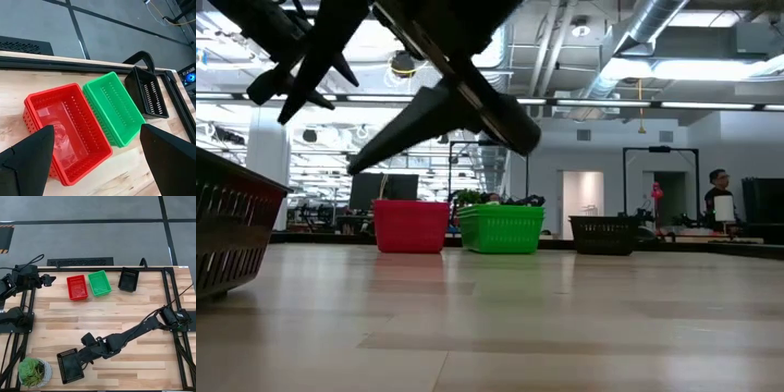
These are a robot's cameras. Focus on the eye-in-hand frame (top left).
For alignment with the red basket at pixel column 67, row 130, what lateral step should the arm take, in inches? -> Roughly 1.5 in left.
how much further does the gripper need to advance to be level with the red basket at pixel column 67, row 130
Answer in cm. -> That'd be 23.1 cm.
